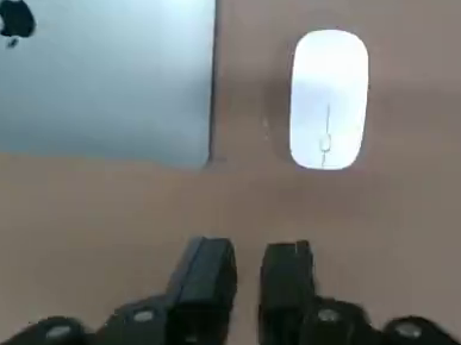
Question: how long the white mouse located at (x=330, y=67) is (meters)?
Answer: 0.111

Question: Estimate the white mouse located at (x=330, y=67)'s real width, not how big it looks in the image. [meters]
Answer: 0.058

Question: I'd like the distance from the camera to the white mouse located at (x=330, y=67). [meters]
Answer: 0.354

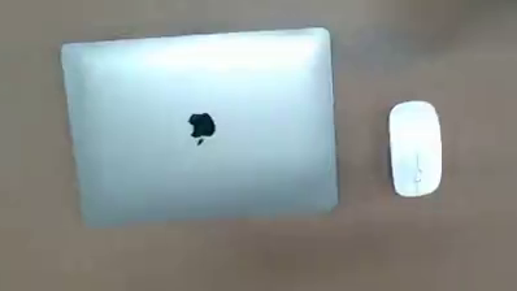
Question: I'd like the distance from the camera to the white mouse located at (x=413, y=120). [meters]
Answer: 0.581

